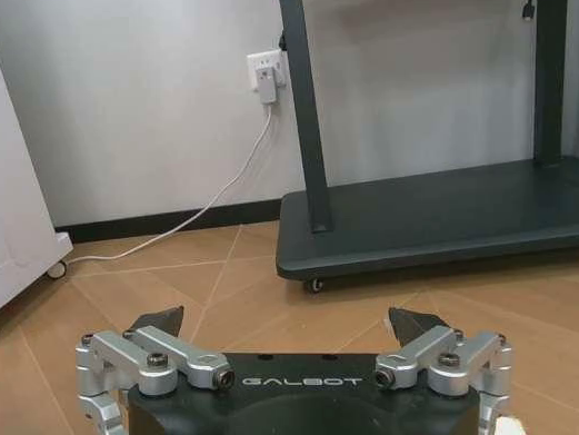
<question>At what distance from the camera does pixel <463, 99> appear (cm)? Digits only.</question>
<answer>107.7</answer>
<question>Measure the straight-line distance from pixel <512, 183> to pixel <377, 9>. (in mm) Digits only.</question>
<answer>497</answer>
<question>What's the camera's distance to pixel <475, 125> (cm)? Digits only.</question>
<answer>109.6</answer>
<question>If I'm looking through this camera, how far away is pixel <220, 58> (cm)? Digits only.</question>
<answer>107.7</answer>
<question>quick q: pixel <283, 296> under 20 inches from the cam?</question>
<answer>No.</answer>
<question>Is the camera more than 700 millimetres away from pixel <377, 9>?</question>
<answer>Yes.</answer>
